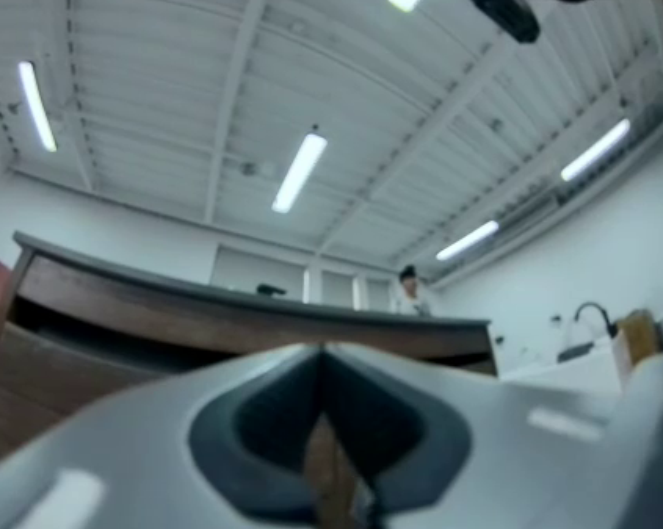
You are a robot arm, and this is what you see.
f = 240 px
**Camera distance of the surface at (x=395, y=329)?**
0.34 meters

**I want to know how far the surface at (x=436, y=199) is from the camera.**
3.18 meters

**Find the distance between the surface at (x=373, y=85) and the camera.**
1.73 meters

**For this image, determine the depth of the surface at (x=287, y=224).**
3.63 meters

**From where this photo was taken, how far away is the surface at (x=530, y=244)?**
3.60 meters

